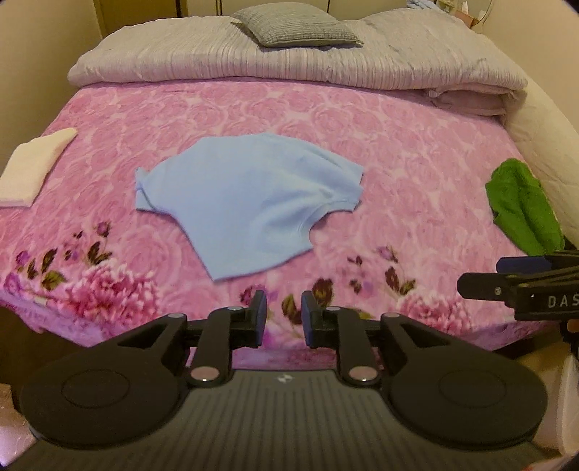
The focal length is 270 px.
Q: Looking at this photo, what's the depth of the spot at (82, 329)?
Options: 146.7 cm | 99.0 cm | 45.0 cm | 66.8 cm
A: 45.0 cm
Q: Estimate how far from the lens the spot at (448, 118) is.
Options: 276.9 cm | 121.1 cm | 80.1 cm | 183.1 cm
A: 80.1 cm
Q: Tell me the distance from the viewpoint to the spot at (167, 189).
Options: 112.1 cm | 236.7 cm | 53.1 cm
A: 53.1 cm
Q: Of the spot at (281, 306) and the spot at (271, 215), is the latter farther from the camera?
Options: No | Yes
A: Yes
